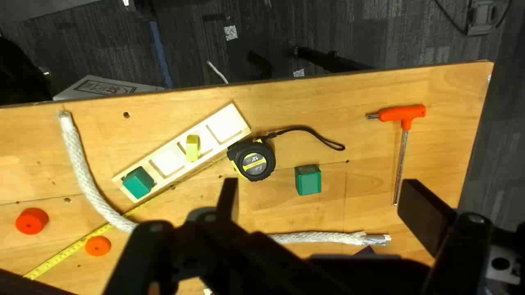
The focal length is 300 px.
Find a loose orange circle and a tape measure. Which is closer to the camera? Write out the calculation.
Loose orange circle: pixel (98, 245), depth: about 50.6 cm
Tape measure: pixel (255, 159), depth: about 43.8 cm
Compare the depths: 43.8 < 50.6
Answer: tape measure
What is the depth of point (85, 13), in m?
1.13
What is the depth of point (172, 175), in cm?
45.7
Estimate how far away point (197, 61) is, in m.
1.26
